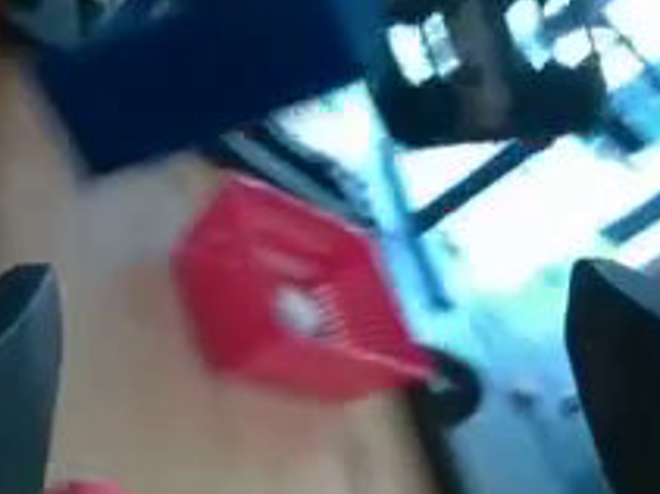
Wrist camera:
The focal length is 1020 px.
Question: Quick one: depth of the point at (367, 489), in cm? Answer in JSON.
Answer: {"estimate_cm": 62.5}

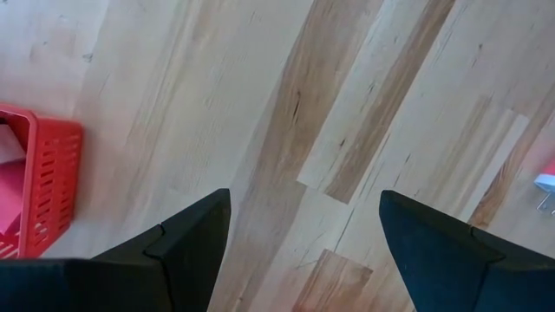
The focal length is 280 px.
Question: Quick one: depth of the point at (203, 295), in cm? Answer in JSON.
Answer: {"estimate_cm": 8.1}

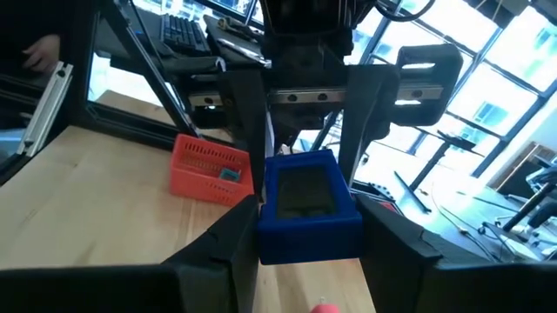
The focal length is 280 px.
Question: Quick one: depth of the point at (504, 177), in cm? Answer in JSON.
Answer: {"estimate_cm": 409.5}

